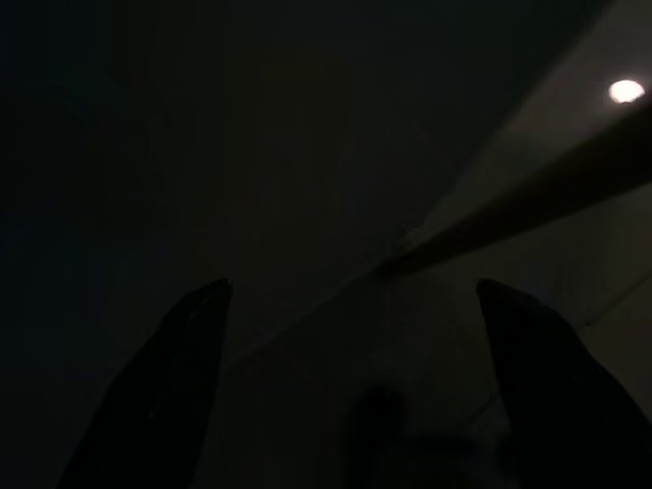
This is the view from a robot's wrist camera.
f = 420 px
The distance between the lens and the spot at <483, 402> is 643 mm.
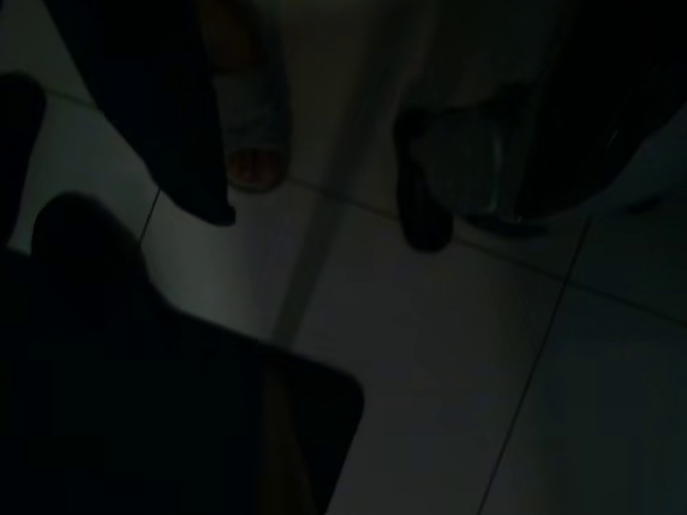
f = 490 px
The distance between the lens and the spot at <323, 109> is 618 mm.
